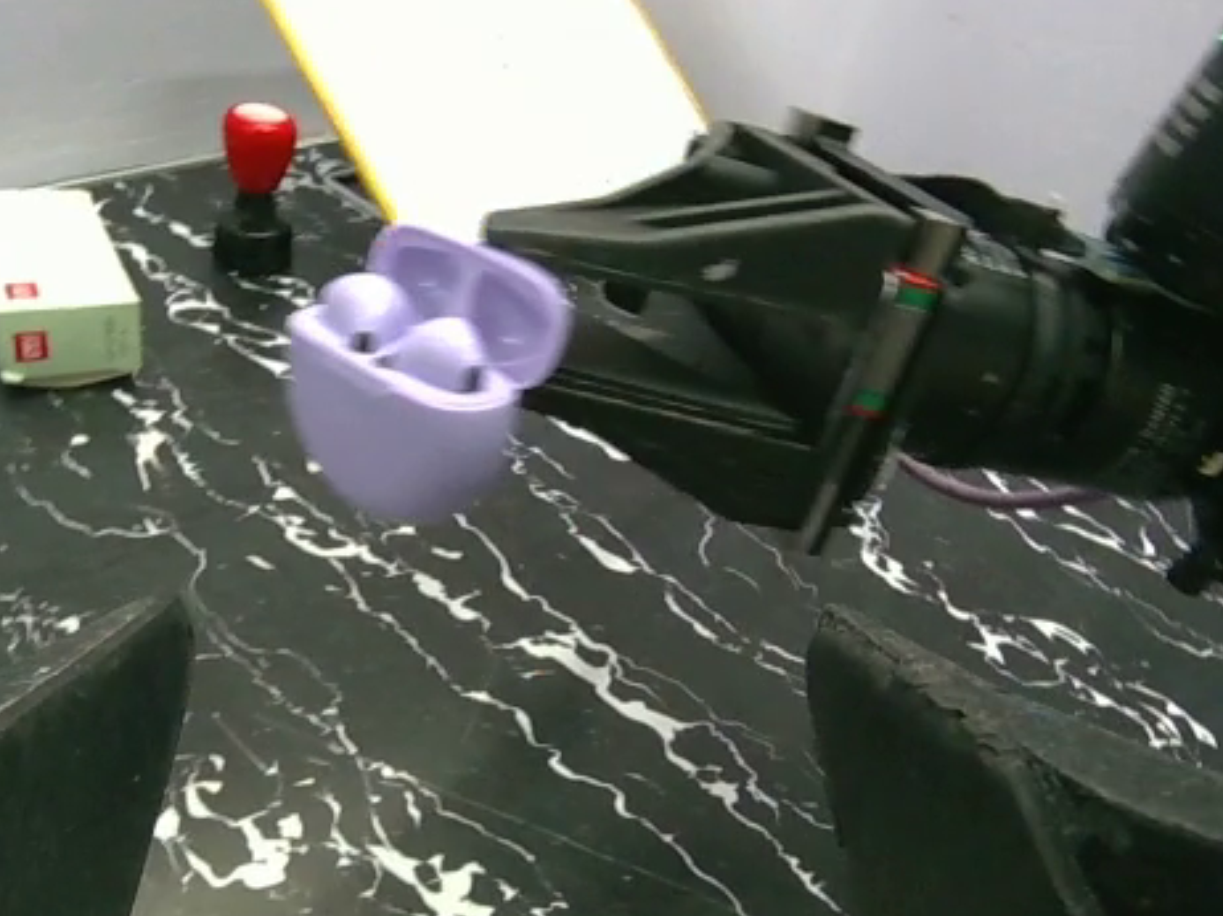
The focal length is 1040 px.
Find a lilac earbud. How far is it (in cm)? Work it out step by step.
Pixel: (369, 311)
Endpoints: (337, 280), (395, 338)
Apparent span = √((395 − 337)² + (338 − 280)²) = 82 px
Real span ≈ 1.5 cm
Depth = focal length × real span / apparent span = 1040 × 1.5 / 82 = 19.0 cm
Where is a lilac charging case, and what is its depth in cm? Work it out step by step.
Pixel: (414, 356)
Endpoints: (344, 499), (473, 247)
Apparent span = √((473 − 344)² + (499 − 247)²) = 283 px
Real span ≈ 5.1 cm
Depth = focal length × real span / apparent span = 1040 × 5.1 / 283 = 18.7 cm
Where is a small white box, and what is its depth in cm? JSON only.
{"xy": [62, 303], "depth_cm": 40.2}
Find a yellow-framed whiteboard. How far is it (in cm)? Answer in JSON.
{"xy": [485, 64], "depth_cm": 58.5}
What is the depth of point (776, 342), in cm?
22.3
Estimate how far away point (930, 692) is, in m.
0.108
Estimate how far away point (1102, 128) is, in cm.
58.1
